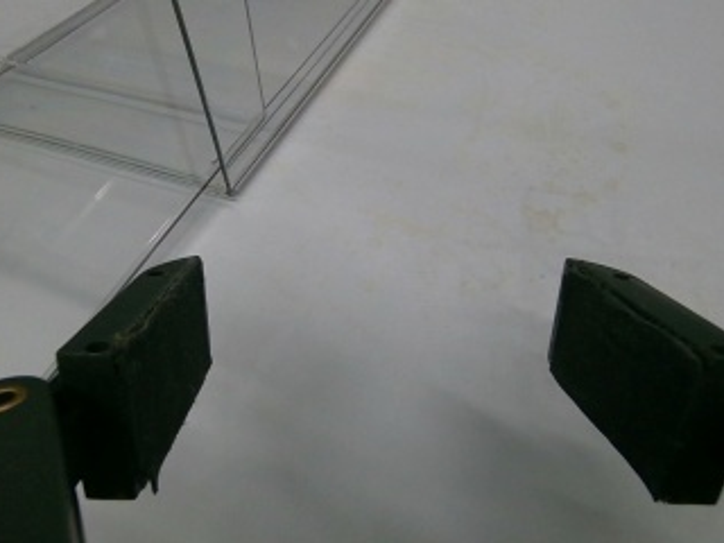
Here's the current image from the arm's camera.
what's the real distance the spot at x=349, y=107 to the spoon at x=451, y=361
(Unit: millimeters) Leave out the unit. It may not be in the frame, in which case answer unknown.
unknown
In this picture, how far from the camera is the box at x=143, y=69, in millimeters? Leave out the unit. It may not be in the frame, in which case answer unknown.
219
